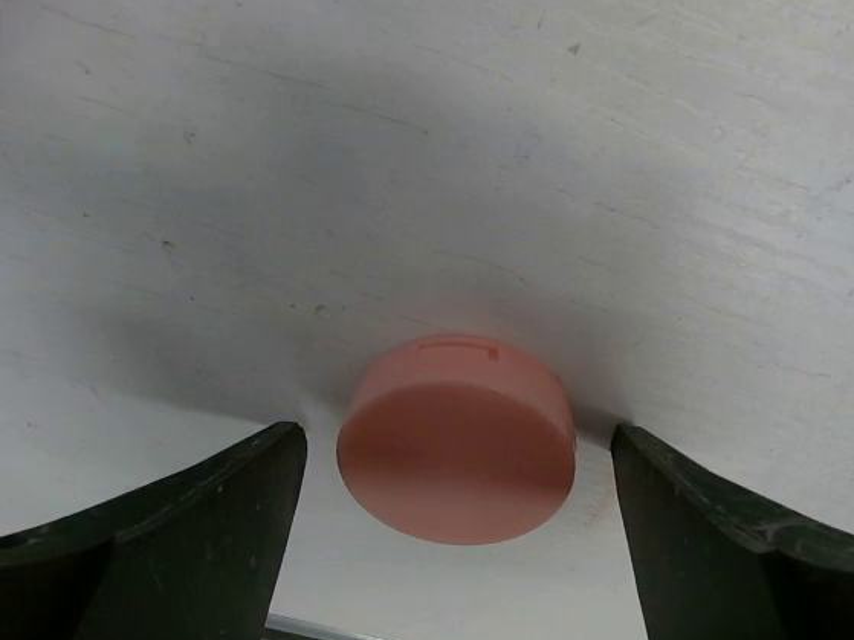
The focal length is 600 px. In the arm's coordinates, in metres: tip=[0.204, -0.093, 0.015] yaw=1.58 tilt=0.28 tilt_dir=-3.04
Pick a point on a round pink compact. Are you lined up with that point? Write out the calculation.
Round pink compact: at (456, 443)
Going straight down, the gripper lands at: (455, 436)
Gap right in the image ≈ 0.001 m
Gap up in the image ≈ 0.010 m
Image right, in the arm's axes = (cos(yaw), sin(yaw)) = (cos(1.58), sin(1.58)) = (-0.009, 1.000)
Image up, in the arm's axes = (-sin(yaw), cos(yaw)) = (-1.000, -0.009)
Move = gap right × image right + gap up × image up = 0.001 × (-0.009, 1.000) + 0.010 × (-1.000, -0.009) = (-0.010, 0.001) m
New position = tip + move = (0.204, -0.093) + (-0.010, 0.001) = (0.194, -0.092) m
Length of the move = √((-0.010)² + 0.001²) = 0.010 m
Lined up (within 0.02 m)? 0.010 < 0.02, so yes
